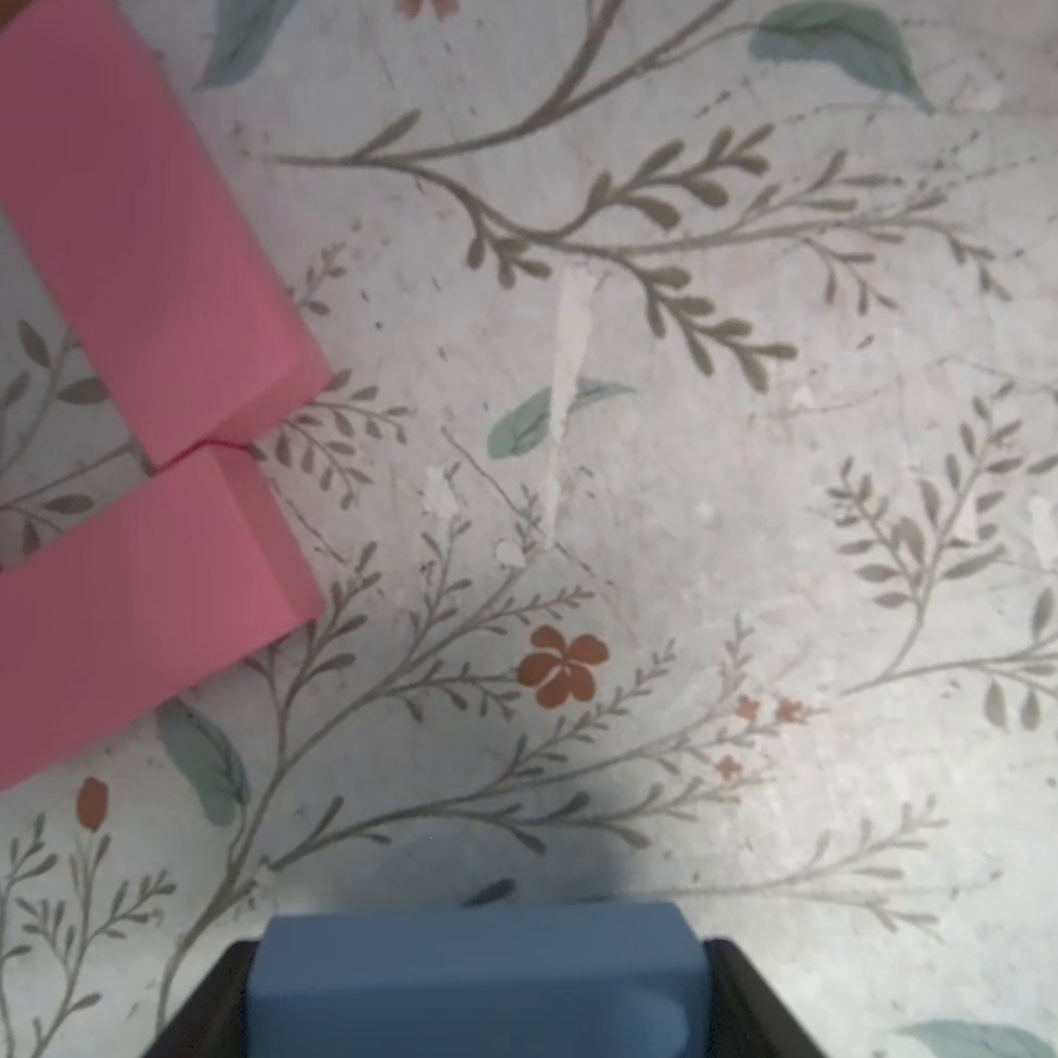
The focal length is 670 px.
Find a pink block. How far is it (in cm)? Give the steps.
Location: (102, 579)
Opposite edges: (69, 532), (167, 699)
Size in the image = sqrt((167 - 69)**2 + (699 - 532)**2) = 194 px
True size ~ 2.9 cm
Depth = focal length * true size / size in the image = 670 * 2.9 / 194 = 10.0 cm
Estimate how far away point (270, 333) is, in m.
0.098
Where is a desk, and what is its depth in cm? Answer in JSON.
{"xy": [659, 519], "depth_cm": 10.9}
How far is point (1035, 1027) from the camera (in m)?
0.112
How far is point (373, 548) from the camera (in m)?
0.114
